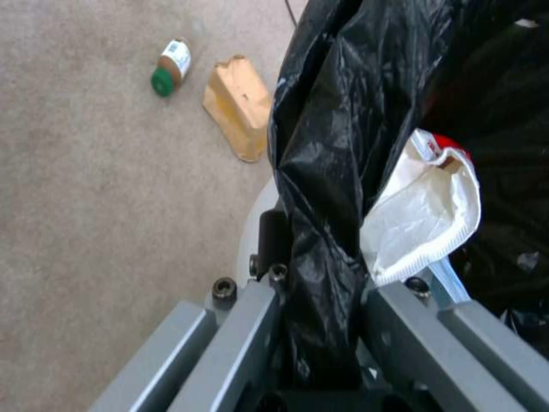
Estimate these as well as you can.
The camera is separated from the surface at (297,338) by 3.4 in.
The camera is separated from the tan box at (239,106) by 21.8 in.
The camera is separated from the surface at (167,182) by 20.1 in.
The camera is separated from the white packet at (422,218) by 6.7 in.
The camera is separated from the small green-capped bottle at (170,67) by 21.0 in.
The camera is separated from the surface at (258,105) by 22.8 in.
